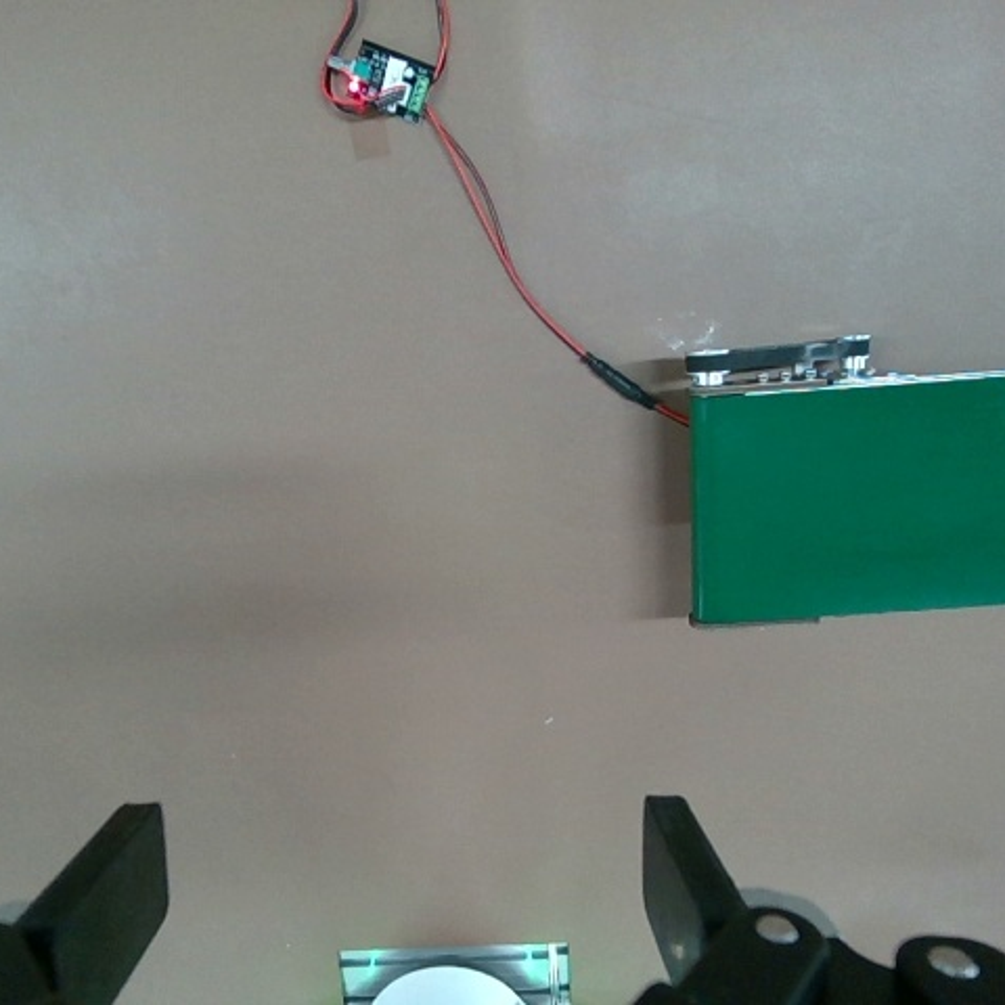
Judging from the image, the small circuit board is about 4.9cm long.
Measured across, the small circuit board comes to 3.3cm.
